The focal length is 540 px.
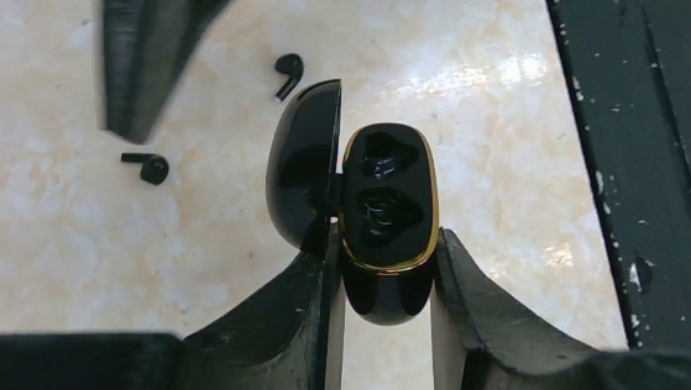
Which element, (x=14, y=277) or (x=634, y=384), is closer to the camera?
(x=634, y=384)

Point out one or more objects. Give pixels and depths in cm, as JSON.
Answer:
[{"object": "charging case", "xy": [388, 204], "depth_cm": 12.7}]

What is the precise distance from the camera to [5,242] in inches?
12.98

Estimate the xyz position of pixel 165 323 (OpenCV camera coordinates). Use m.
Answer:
(-0.105, 0.076, 0.325)

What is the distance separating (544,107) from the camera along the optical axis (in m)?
0.34

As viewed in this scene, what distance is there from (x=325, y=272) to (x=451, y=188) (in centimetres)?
24.1

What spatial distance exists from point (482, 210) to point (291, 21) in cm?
17.5

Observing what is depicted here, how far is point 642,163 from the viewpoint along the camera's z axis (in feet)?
1.11

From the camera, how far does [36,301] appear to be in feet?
1.07

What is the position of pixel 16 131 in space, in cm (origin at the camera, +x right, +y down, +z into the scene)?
(-19.9, -3.9, 33.8)

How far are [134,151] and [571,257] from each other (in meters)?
0.28

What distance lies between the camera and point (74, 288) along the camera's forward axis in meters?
0.33

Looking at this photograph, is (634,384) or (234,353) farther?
(234,353)

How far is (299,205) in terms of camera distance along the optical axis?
0.397 ft

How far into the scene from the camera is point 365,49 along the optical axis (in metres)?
0.35

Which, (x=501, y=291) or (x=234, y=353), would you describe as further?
(x=501, y=291)

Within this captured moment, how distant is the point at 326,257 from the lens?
11.6cm

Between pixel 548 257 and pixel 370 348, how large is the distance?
0.13 meters
